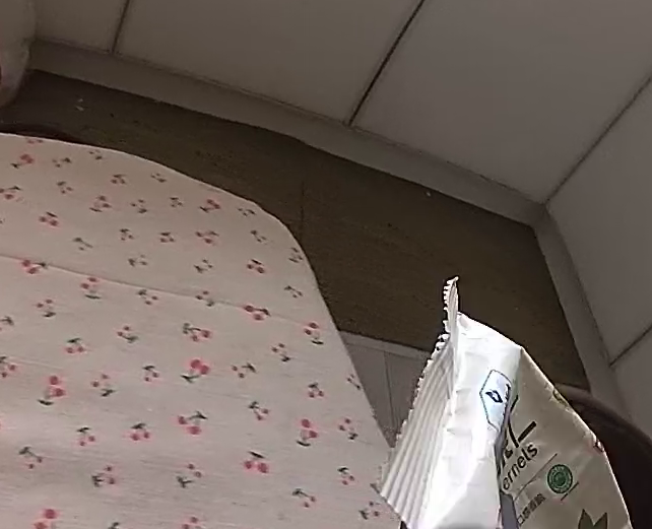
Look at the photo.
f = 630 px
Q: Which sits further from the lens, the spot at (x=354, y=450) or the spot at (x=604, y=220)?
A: spot at (x=604, y=220)
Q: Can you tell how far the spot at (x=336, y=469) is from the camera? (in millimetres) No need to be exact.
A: 347
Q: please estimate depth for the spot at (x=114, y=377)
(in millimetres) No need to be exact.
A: 333
